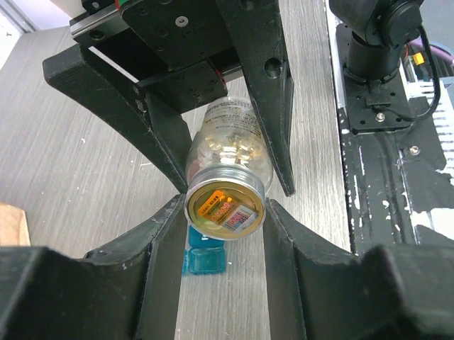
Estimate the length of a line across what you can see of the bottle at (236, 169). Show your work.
Real size ≈ 4.8 cm
Edge pixels: (187, 160), (272, 176)
Apparent size = √((272 − 187)² + (176 − 160)²) = 86 px
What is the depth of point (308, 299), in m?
0.065
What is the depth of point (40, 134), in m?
0.487
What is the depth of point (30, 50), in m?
0.627
